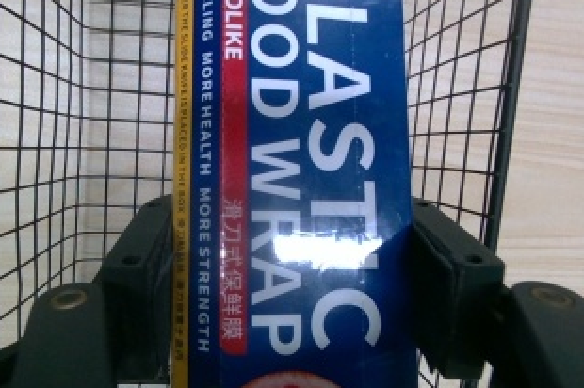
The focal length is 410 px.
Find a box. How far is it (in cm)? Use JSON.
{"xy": [296, 353], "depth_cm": 7.6}
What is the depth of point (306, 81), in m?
0.083
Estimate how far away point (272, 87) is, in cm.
8.2
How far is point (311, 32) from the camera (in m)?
0.085
